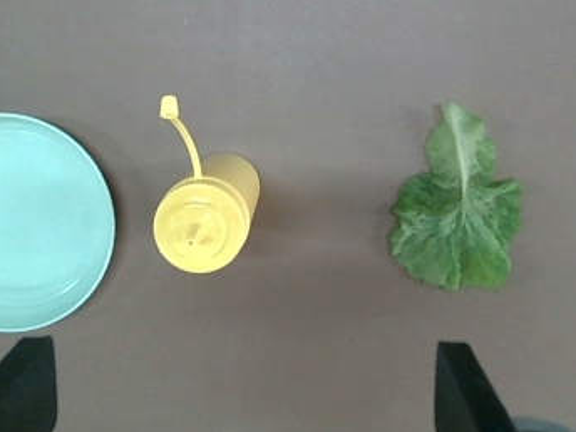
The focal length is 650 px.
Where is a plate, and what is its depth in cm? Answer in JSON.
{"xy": [2, 218], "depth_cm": 59.3}
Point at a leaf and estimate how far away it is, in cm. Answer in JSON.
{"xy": [456, 215], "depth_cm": 57.9}
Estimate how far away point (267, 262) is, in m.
0.60
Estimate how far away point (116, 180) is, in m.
0.59
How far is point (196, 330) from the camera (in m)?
0.60
